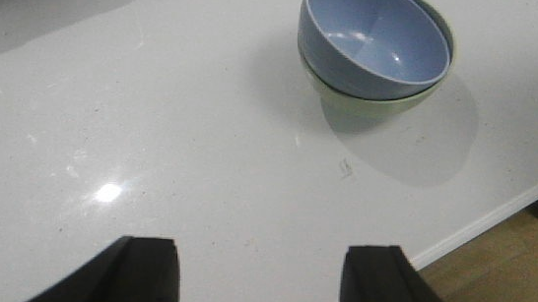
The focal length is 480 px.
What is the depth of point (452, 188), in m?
0.41
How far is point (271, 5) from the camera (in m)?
0.52
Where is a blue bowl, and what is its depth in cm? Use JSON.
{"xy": [369, 41], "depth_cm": 45.9}
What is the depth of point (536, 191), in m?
0.40
